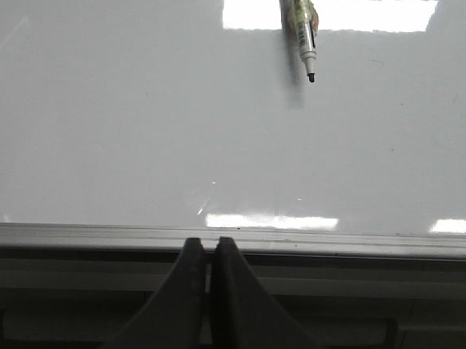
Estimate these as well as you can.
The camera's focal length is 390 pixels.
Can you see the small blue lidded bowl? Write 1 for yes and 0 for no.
0
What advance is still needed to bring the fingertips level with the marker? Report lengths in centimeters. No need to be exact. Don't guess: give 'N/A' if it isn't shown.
28
